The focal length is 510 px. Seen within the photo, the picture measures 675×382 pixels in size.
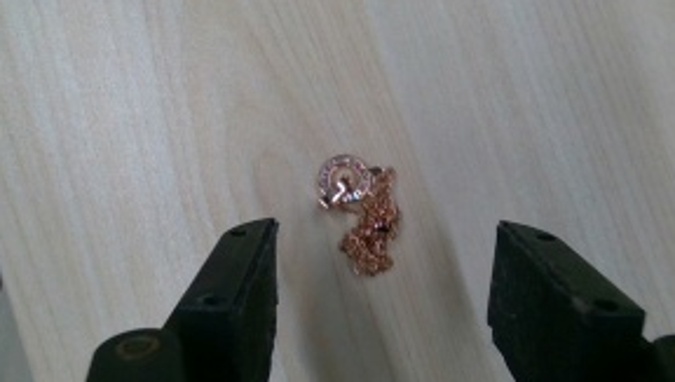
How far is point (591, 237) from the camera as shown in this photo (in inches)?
4.79

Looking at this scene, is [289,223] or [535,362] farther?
[289,223]

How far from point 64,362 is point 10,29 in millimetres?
84

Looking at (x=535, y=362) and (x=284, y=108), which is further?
(x=284, y=108)

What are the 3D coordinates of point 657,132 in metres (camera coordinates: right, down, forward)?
(0.077, -0.014, 0.124)

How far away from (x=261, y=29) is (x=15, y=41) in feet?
0.20

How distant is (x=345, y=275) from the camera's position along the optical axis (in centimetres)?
12.2

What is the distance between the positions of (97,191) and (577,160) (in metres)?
0.12

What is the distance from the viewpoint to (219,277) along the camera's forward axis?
7.5 centimetres

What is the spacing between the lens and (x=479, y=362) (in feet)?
0.39

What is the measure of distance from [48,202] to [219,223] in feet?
0.14

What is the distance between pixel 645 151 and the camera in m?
0.12

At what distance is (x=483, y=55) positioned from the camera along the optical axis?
0.415 ft

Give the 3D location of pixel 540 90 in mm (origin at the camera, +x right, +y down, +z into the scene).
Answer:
(49, -24, 125)

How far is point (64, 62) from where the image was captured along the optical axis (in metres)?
0.13

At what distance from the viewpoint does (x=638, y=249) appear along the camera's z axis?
12.1 cm
